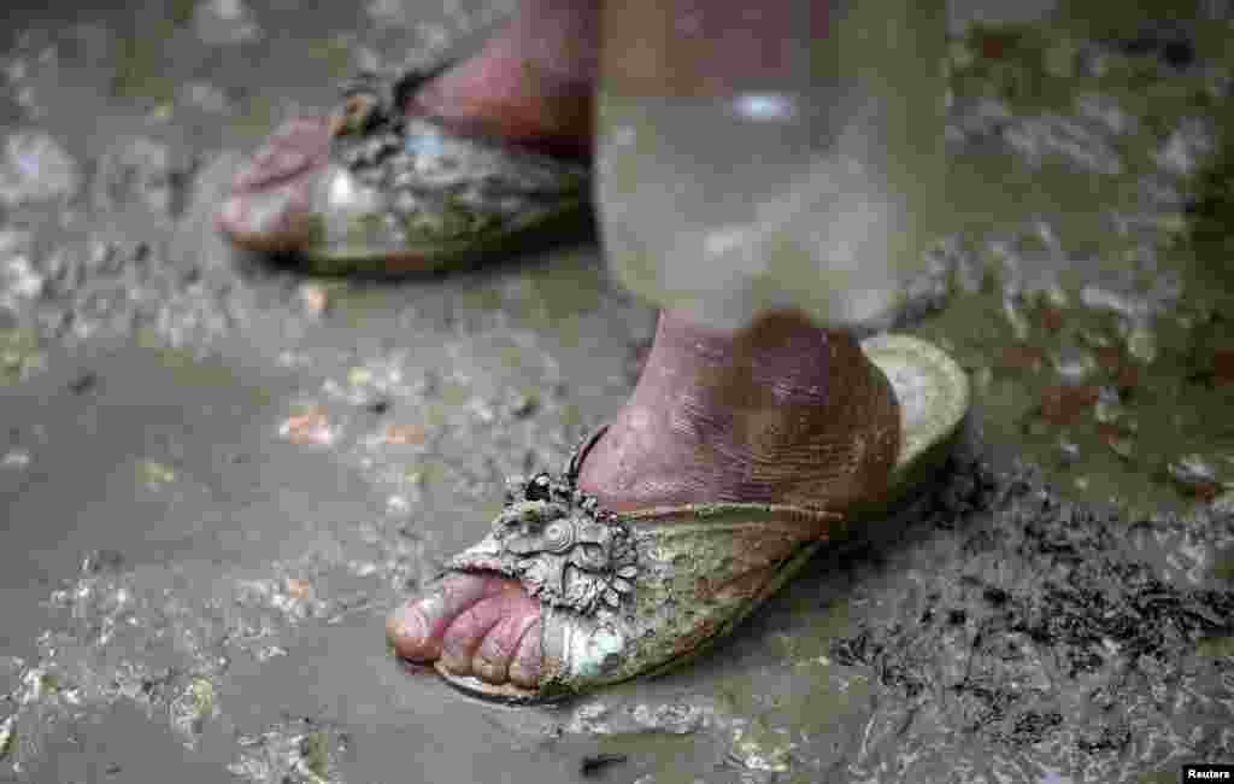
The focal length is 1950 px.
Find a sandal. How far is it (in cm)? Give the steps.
Pixel: (683, 550)
Edge pixels: (435, 668), (965, 409)
Apparent size = √((965 − 435)² + (668 − 409)²) = 590 px
Real size ≈ 22.0 cm
Depth = focal length × real size / apparent size = 1950 × 22.0 / 590 = 72.7 cm
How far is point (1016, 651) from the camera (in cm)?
74.0
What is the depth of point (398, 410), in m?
0.84
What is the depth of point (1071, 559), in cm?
77.0
